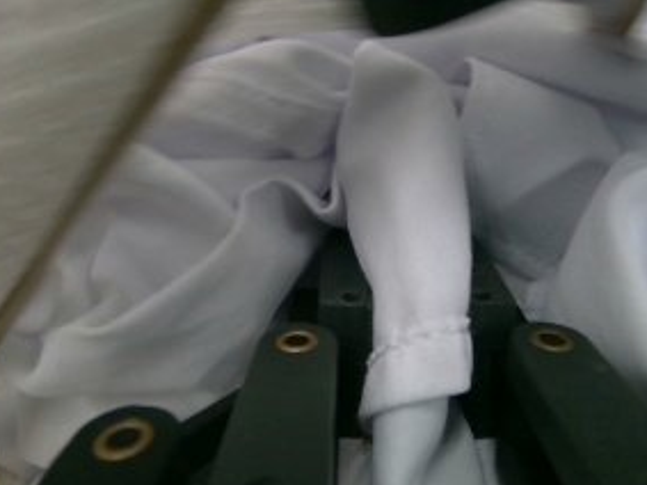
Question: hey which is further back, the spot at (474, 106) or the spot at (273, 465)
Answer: The spot at (474, 106)

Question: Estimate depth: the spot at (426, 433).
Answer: 3.0in

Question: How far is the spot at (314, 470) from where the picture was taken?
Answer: 2.2in

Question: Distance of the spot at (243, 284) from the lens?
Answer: 3.8in

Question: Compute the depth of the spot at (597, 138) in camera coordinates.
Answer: 3.8in

